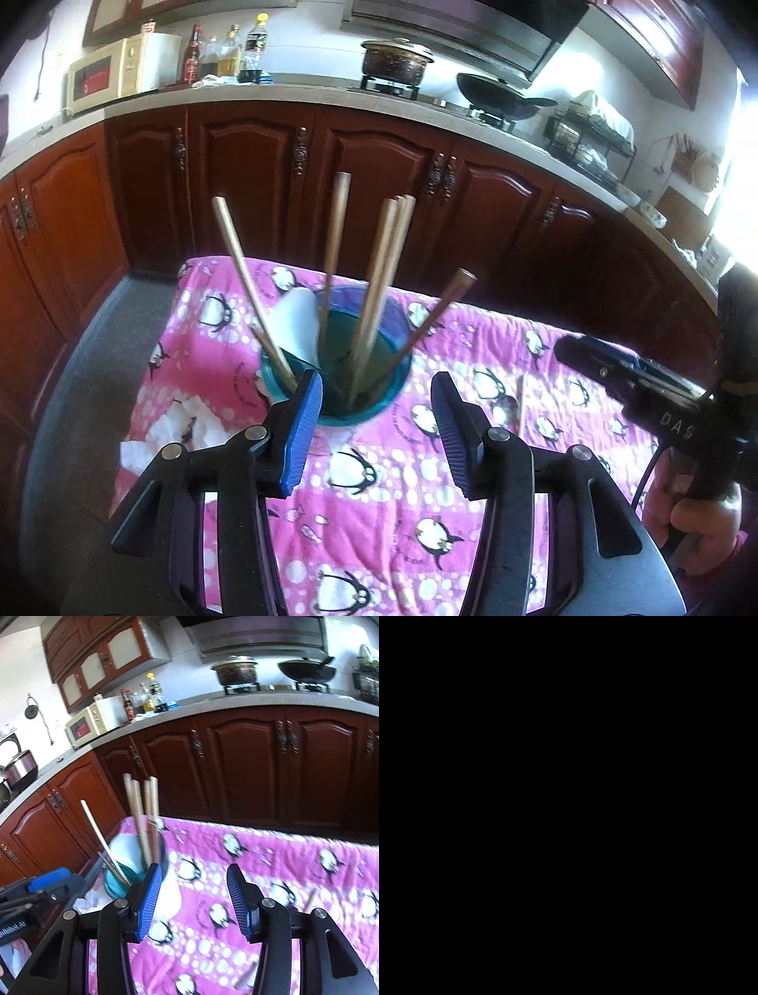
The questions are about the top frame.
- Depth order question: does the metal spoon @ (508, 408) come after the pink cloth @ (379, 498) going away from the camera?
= Yes
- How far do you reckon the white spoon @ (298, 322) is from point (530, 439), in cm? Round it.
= 33
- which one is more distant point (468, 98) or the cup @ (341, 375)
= point (468, 98)
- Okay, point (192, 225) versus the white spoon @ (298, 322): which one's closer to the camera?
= white spoon @ (298, 322)
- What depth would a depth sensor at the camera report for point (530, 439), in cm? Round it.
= 33
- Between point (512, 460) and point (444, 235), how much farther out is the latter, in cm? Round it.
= 86
